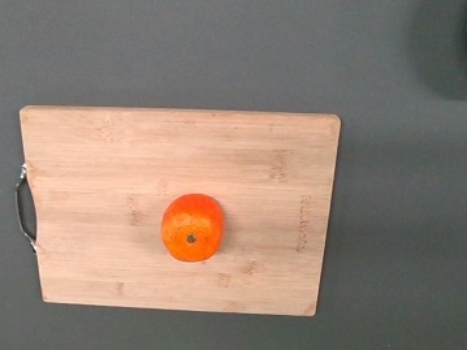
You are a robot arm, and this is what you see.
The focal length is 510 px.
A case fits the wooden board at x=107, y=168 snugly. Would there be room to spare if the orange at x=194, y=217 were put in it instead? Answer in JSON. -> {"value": "yes"}
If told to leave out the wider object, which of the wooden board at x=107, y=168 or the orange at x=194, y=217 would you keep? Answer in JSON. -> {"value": "the orange"}
